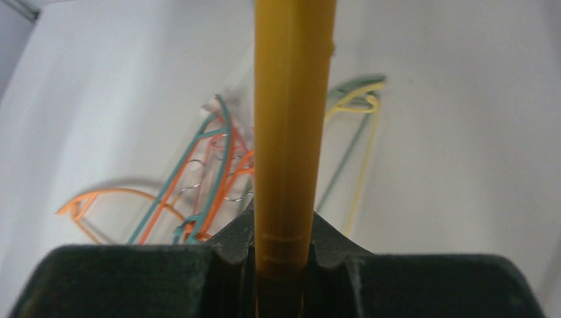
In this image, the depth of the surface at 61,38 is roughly 0.66 meters.
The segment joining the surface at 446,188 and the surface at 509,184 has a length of 0.07 meters.
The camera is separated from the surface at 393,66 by 0.45 meters.
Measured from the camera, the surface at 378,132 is 0.42 meters away.
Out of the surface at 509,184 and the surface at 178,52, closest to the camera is the surface at 509,184.
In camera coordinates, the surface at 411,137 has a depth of 0.40 meters.
